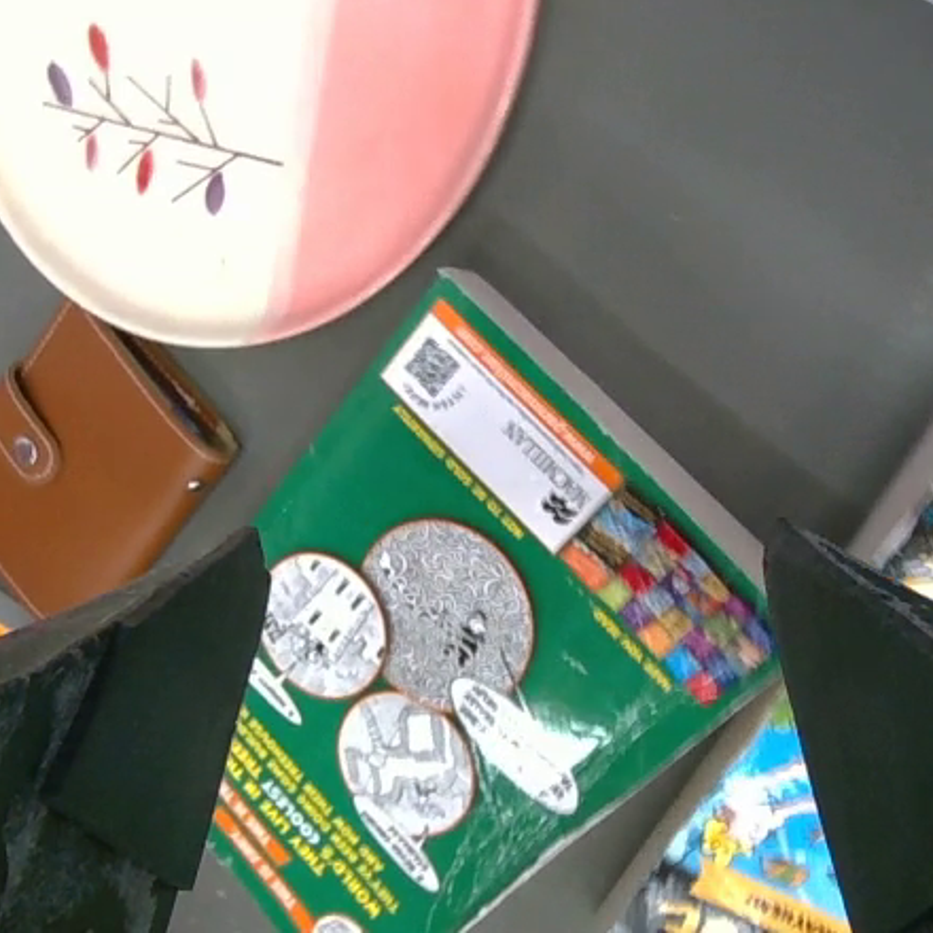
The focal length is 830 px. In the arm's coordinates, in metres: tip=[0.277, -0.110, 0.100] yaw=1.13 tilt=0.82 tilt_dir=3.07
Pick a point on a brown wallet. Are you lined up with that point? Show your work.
Brown wallet: at (83, 467)
Going straight down, the gripper lands at: (609, 483)
Error right in the image ≈ -0.182 m
Error up in the image ≈ -0.010 m
Image right, in the arm's axes = (cos(yaw), sin(yaw)) = (cos(1.13), sin(1.13)) = (0.427, 0.904)
Image up, in the arm's axes = (-sin(yaw), cos(yaw)) = (-0.904, 0.427)
Move = error right × image right + error up × image up = -0.182 × (0.427, 0.904) + (-0.010) × (-0.904, 0.427) = (-0.069, -0.169) m
Goal = tip + move = (0.277, -0.110) + (-0.069, -0.169) = (0.208, -0.279) m
Distance to move = √((-0.069)² + (-0.169)²) = 0.183 m
Lined up (within 0.02 m)? 0.183 ≥ 0.02, so no
